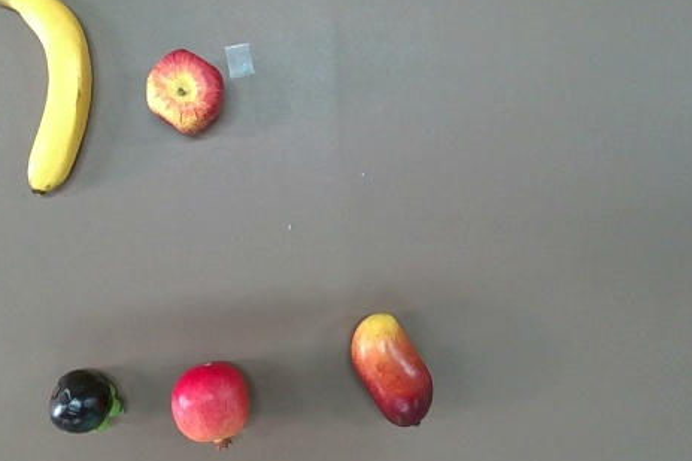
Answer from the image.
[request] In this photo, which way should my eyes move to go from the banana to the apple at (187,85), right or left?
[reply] right
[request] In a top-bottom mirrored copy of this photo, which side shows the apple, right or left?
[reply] left
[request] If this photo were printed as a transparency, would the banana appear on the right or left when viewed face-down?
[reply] right
